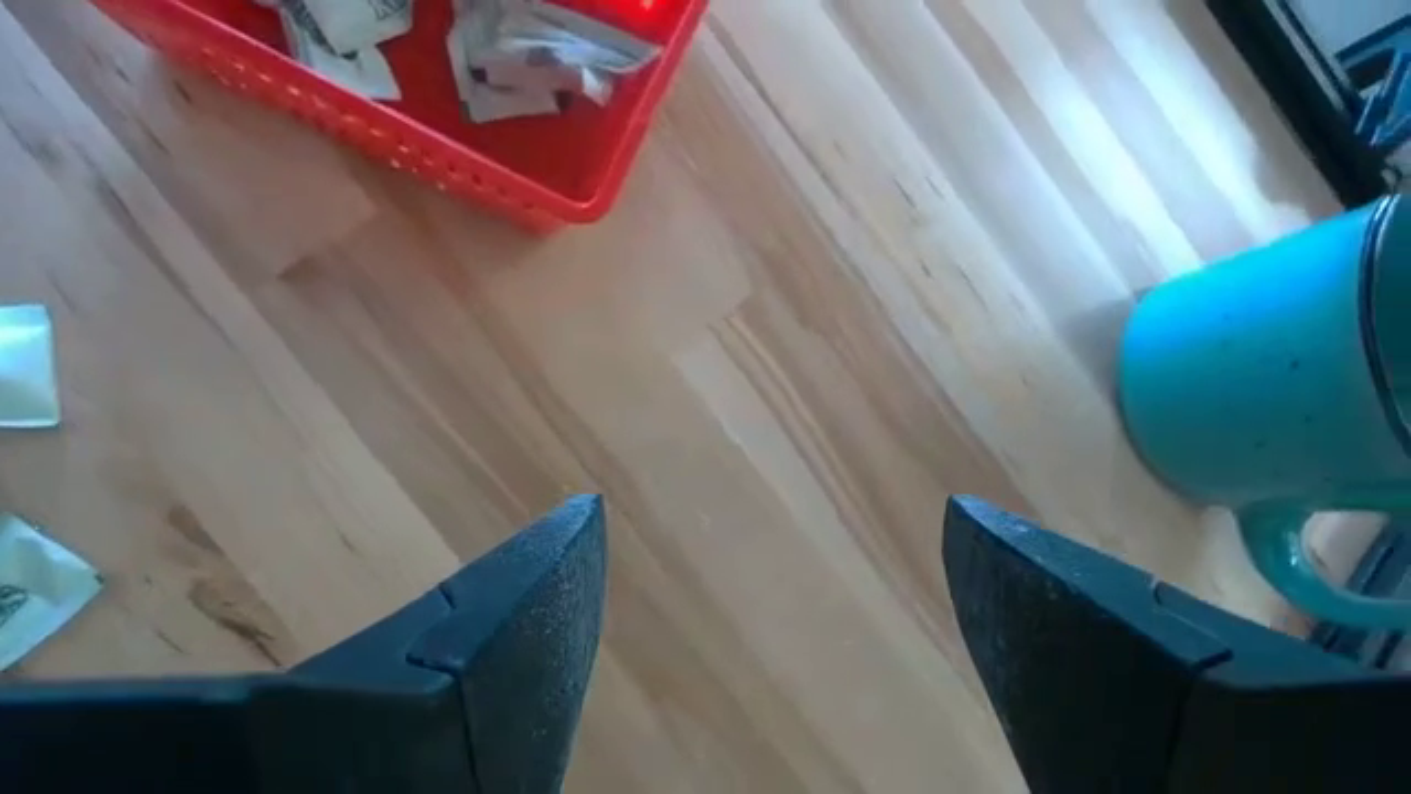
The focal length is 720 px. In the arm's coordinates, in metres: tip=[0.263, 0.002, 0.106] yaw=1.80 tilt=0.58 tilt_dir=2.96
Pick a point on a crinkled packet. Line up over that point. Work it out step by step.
Crinkled packet: pixel (51, 583)
Where the gripper would land: (652, 520)
Offset right in the picture ≈ -0.152 m
Offset up in the picture ≈ -0.016 m
Picture right, in the arm's axes = (cos(yaw), sin(yaw)) = (cos(1.80), sin(1.80)) = (-0.227, 0.974)
Picture up, in the arm's axes = (-sin(yaw), cos(yaw)) = (-0.974, -0.227)
Move = offset right · picture right + offset up · picture up = -0.152 · (-0.227, 0.974) + (-0.016) · (-0.974, -0.227) = (0.050, -0.144) m
New position = tip + move = (0.263, 0.002) + (0.050, -0.144) = (0.313, -0.142) m
Distance to move = √(0.050² + (-0.144)²) = 0.152 m
Lined up before moving (within 0.02 m)? 0.152 ≥ 0.02, so no
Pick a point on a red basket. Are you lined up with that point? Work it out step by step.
Red basket: pixel (212, 36)
Where the gripper would land: (652, 520)
Offset right in the picture ≈ -0.110 m
Offset up in the picture ≈ 0.104 m
Picture right, in the arm's axes = (cos(yaw), sin(yaw)) = (cos(1.80), sin(1.80)) = (-0.227, 0.974)
Picture up, in the arm's axes = (-sin(yaw), cos(yaw)) = (-0.974, -0.227)
Move = offset right · picture right + offset up · picture up = -0.110 · (-0.227, 0.974) + 0.104 · (-0.974, -0.227) = (-0.076, -0.131) m
New position = tip + move = (0.263, 0.002) + (-0.076, -0.131) = (0.187, -0.129) m
Distance to move = √((-0.076)² + (-0.131)²) = 0.151 m
Lined up (within 0.02 m)? 0.151 ≥ 0.02, so no
